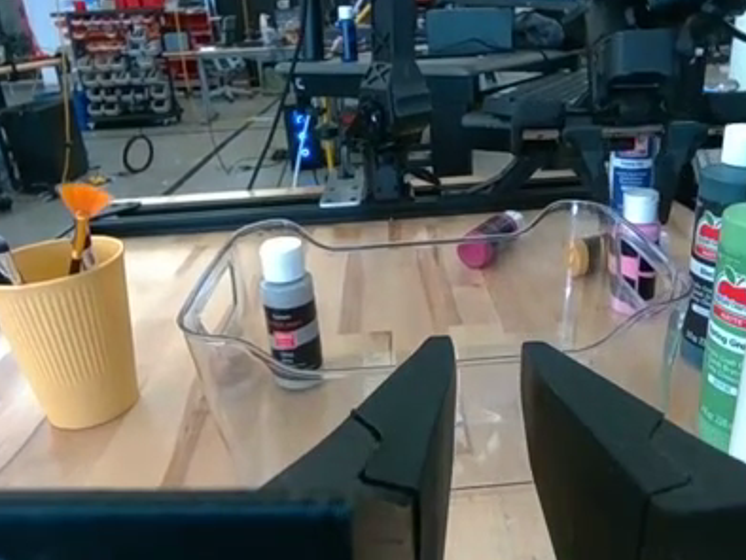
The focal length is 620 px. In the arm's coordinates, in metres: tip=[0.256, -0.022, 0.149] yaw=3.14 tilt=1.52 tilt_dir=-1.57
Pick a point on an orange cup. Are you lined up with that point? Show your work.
Orange cup: at (57, 330)
Going straight down, the gripper lands: below the image
Gap right in the image ≈ -0.241 m
Gap up in the image ≈ 0.226 m
Image right, in the arm's axes = (cos(yaw), sin(yaw)) = (cos(3.14), sin(3.14)) = (-1.000, 0.002)
Image up, in the arm's axes = (-sin(yaw), cos(yaw)) = (-0.002, -1.000)
Move = gap right × image right + gap up × image up = -0.241 × (-1.000, 0.002) + 0.226 × (-0.002, -1.000) = (0.241, -0.226) m
New position = tip + move = (0.256, -0.022) + (0.241, -0.226) = (0.497, -0.248) m
Distance to move = √(0.241² + (-0.226)²) = 0.330 m
Lined up (within 0.02 m)? 0.330 ≥ 0.02, so no
